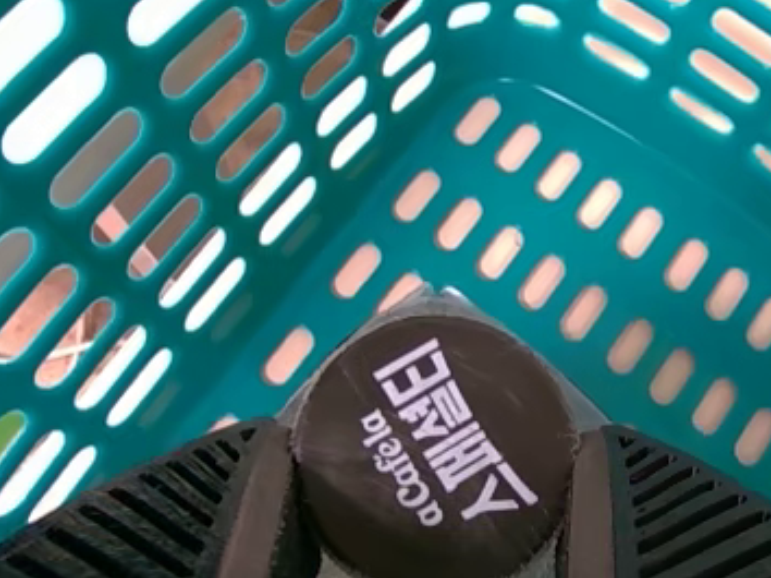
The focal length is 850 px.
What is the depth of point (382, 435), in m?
0.12
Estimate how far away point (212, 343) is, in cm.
26.1
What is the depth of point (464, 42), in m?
0.29
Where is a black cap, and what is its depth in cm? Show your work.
Pixel: (434, 441)
Edge pixels: (295, 429), (567, 477)
Size in the image = √((567 − 295)² + (477 − 429)²) = 276 px
Actual size ≈ 3.8 cm
Depth = focal length × actual size / size in the image = 850 × 3.8 / 276 = 11.7 cm
